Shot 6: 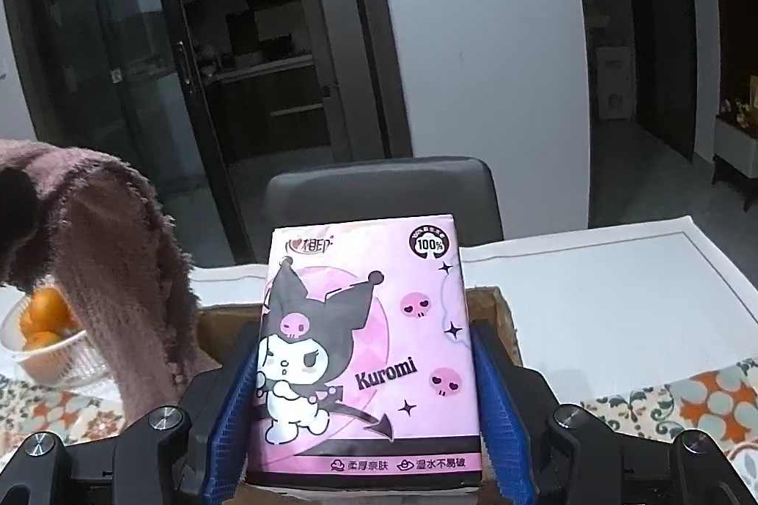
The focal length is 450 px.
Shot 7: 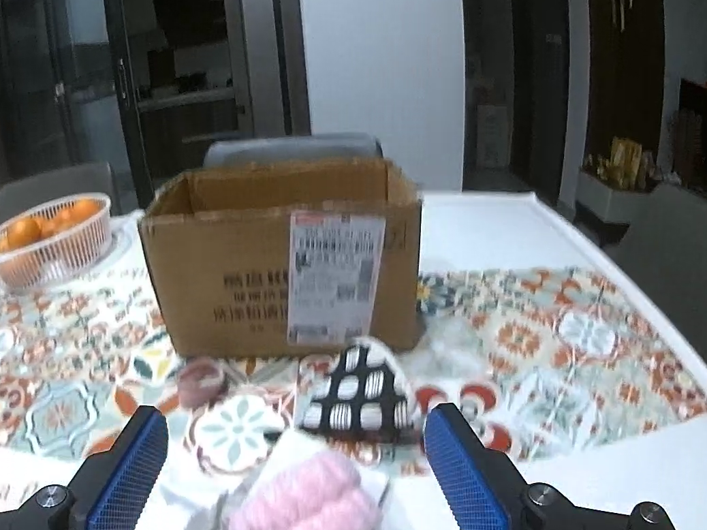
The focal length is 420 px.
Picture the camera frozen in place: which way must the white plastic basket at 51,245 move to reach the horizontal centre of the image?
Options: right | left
right
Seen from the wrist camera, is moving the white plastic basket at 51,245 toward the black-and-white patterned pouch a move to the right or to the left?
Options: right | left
right
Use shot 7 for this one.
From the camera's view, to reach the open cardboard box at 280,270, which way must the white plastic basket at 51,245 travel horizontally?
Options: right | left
right
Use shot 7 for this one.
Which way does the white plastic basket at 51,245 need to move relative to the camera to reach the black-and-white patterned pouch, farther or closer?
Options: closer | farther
closer
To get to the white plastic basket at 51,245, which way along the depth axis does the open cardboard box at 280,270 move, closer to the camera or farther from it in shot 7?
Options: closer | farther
farther
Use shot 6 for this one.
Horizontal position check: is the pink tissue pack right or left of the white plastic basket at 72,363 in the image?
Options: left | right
right
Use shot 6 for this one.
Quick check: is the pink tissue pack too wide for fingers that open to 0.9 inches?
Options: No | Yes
Yes
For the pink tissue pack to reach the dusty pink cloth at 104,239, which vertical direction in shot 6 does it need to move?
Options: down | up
up
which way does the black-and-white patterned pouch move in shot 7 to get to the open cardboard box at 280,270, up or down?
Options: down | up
up
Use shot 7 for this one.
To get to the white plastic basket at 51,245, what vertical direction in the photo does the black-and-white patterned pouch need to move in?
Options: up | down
up
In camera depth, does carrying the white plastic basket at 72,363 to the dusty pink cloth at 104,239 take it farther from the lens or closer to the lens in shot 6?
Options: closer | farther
closer
